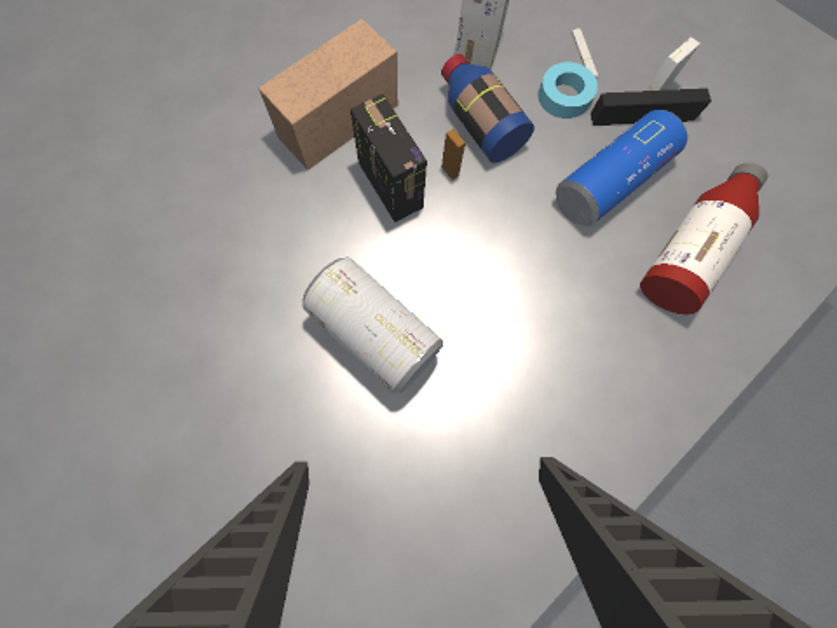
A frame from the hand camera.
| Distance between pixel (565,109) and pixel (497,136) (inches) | 4.2in |
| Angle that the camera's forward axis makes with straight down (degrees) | 16° |
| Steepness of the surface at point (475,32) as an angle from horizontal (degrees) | 90° |
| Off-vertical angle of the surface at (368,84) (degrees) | 1° |
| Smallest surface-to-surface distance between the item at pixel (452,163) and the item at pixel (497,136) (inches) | 1.1in |
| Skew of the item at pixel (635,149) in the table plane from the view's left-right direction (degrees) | 40° |
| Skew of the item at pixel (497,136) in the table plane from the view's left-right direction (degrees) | 59° |
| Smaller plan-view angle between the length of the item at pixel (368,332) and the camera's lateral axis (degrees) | 42° |
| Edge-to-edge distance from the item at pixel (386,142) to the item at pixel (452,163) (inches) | 1.6in |
